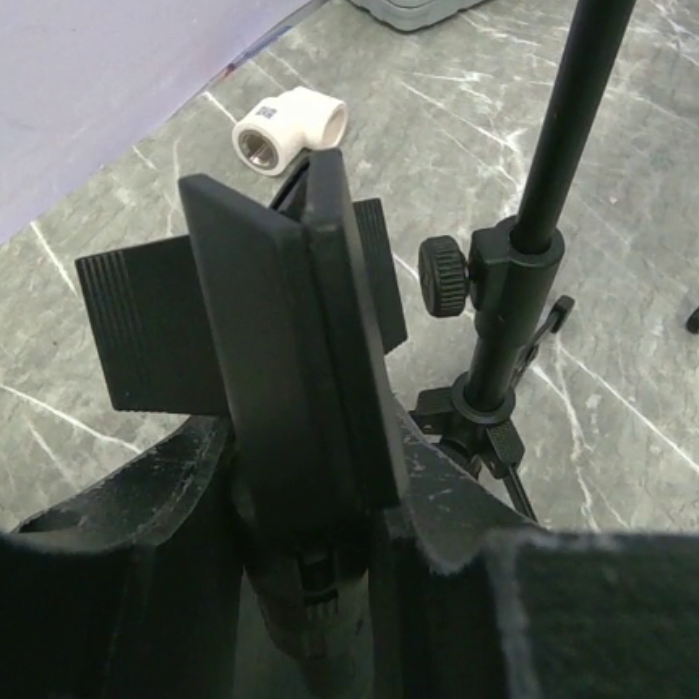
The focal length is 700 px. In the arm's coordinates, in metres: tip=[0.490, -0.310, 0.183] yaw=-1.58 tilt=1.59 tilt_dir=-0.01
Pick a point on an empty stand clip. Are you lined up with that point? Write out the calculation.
Empty stand clip: at (283, 302)
Going straight down, the gripper lands at: (343, 625)
Offset right in the image ≈ 0.001 m
Offset up in the image ≈ -0.026 m (as if seen from straight overhead; perspective puts the point's pixel above the landing spot)
Image right, in the arm's axes = (cos(yaw), sin(yaw)) = (cos(-1.58), sin(-1.58)) = (-0.009, -1.000)
Image up, in the arm's axes = (-sin(yaw), cos(yaw)) = (1.000, -0.009)
Move = offset right × image right + offset up × image up = 0.001 × (-0.009, -1.000) + (-0.026) × (1.000, -0.009) = (-0.026, -0.001) m
Target = tip + move = (0.490, -0.310) + (-0.026, -0.001) = (0.464, -0.311) m
Length of the move = √((-0.026)² + (-0.001)²) = 0.026 m
Lined up (within 0.02 m)? 0.026 ≥ 0.02, so no
